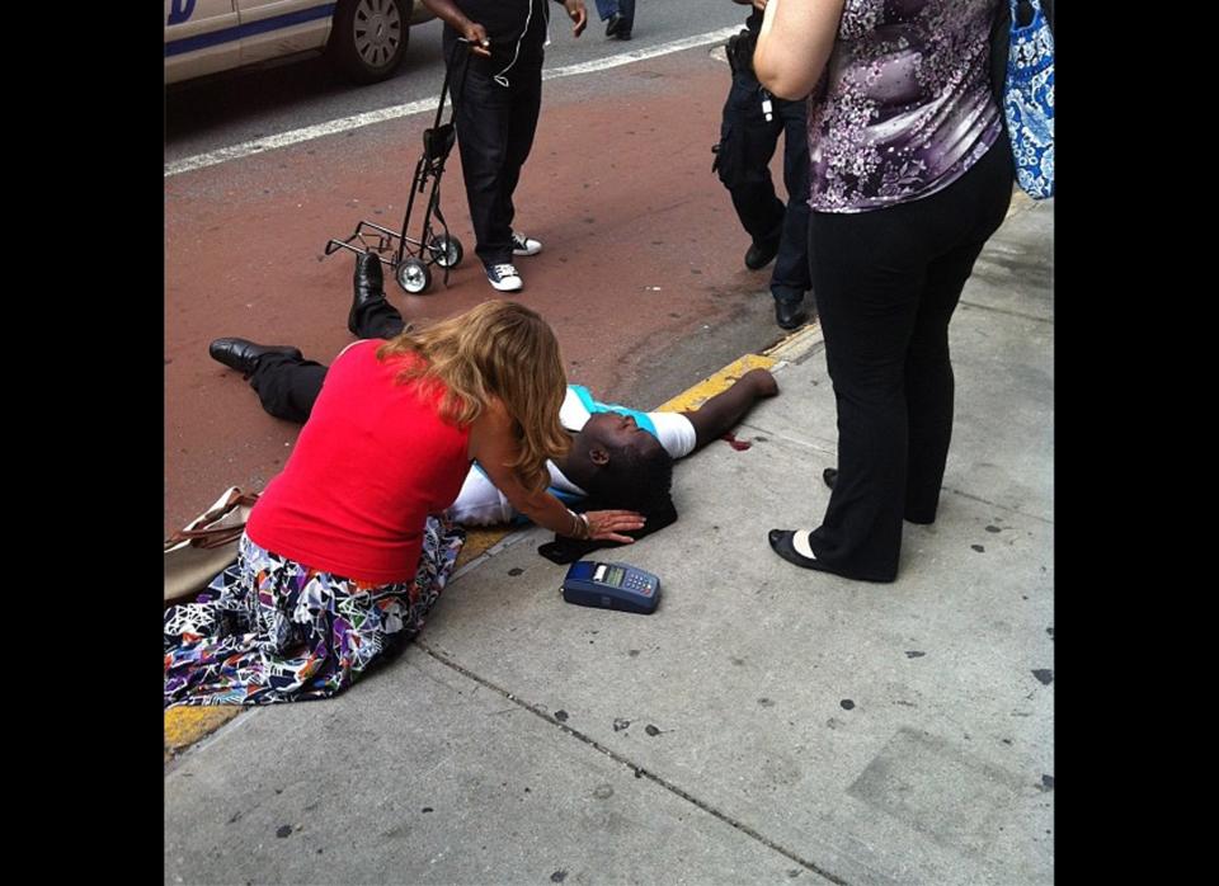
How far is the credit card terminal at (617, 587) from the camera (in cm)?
339.1
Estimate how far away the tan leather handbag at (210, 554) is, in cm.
348.2
